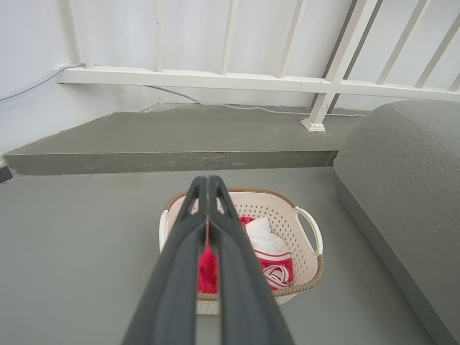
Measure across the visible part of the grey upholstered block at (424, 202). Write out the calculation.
True size ≈ 47.4 cm
Opposite edges: (424, 101), (424, 324)
Apparent size = 324 − 101 = 223 px
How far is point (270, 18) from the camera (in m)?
0.890
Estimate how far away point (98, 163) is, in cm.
71.1
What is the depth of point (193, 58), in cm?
94.5
